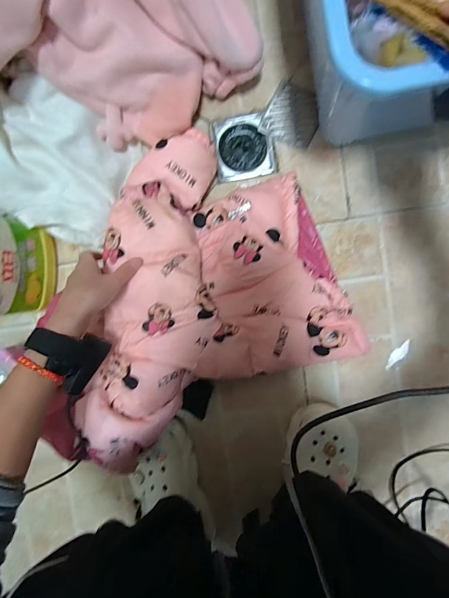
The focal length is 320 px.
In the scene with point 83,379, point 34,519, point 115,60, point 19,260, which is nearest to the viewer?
point 83,379

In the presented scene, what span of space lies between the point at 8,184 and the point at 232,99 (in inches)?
14.73

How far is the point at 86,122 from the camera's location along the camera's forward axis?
476 millimetres

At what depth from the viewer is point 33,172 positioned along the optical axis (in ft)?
1.56

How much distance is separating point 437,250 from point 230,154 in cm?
37.6

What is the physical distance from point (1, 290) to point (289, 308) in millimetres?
409

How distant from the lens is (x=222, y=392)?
21.99 inches

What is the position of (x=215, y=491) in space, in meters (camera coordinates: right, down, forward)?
(-0.015, 0.338, 0.562)

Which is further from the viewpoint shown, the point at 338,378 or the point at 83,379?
the point at 338,378

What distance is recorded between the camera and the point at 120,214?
44.9 cm

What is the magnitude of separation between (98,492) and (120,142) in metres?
0.62

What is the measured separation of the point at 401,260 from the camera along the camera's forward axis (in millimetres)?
521

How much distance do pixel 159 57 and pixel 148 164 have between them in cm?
14.2

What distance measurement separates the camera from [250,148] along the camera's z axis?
21.35 inches

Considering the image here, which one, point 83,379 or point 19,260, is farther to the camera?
point 19,260

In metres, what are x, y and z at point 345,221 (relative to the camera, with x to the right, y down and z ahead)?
(0.199, -0.128, 0.524)

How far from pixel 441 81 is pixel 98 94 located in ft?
1.36

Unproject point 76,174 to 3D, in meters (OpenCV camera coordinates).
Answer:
(-0.222, -0.187, 0.479)

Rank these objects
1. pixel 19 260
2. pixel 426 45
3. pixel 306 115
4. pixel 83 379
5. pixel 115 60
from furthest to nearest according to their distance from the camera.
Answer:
pixel 306 115, pixel 19 260, pixel 115 60, pixel 83 379, pixel 426 45

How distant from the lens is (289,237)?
500 mm

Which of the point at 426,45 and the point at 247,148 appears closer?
the point at 426,45

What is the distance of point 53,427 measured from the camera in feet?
1.51

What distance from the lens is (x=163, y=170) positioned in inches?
18.75
